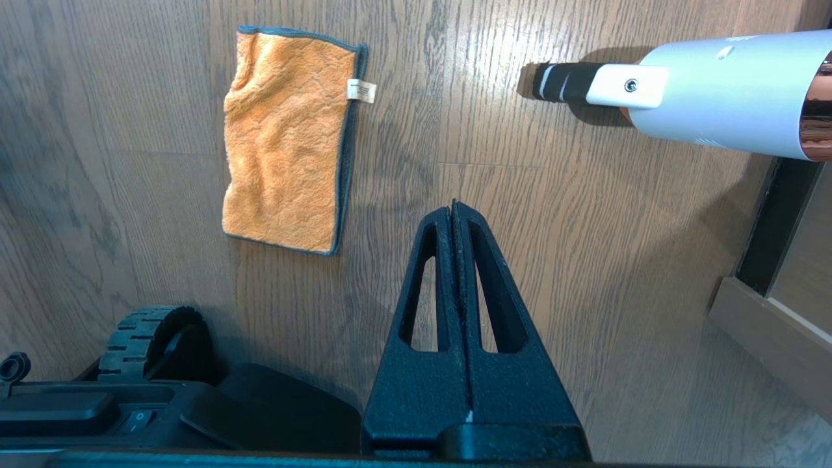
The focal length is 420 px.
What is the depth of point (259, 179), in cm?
47.3
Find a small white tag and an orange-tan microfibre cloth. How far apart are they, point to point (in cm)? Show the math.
Small white tag: pixel (359, 88), depth ≈ 43.7 cm
Orange-tan microfibre cloth: pixel (290, 111), depth ≈ 44.7 cm
Gap across the image ≈ 7.8 cm
Depth gap = 44.7 - 43.7 = 1.0 cm
Total distance = sqrt(gap across the image^2 + depth gap^2) = sqrt(7.8^2 + 1.0^2) = 7.9 cm
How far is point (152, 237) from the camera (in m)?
0.52
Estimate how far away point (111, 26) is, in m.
0.43
